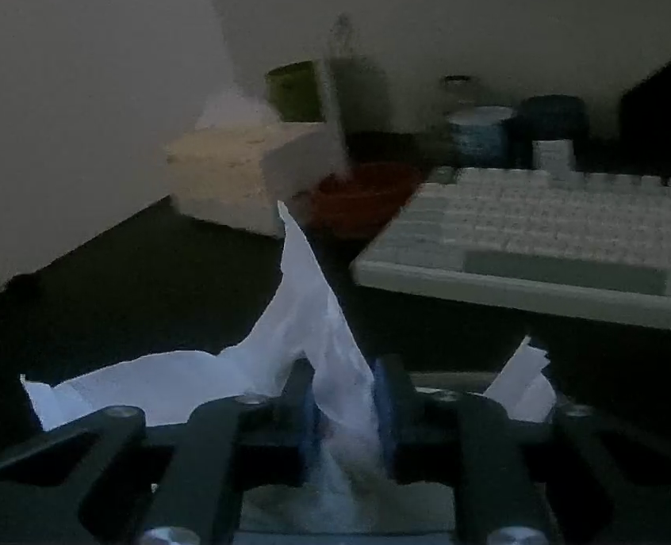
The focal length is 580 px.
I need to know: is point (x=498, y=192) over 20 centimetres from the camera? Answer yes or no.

yes

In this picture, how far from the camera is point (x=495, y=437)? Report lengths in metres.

0.08 metres

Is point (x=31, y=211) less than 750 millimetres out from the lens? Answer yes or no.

no

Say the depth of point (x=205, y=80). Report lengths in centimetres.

80 centimetres

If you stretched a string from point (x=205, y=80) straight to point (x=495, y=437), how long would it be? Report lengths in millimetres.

801 millimetres

